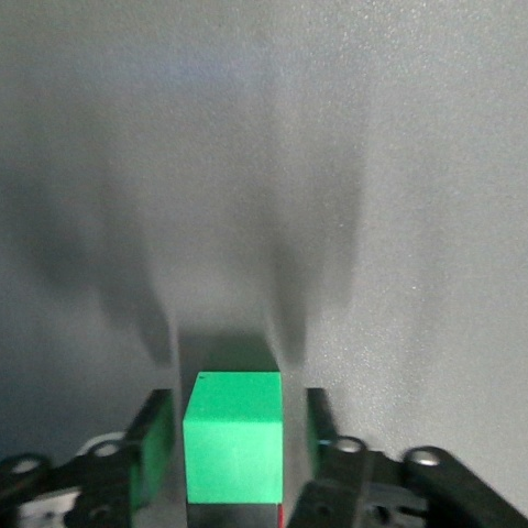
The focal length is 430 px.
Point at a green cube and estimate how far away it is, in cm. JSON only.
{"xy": [232, 450], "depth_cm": 13.6}
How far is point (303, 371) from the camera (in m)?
0.177
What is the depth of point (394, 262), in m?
0.163
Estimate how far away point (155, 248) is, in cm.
16.4
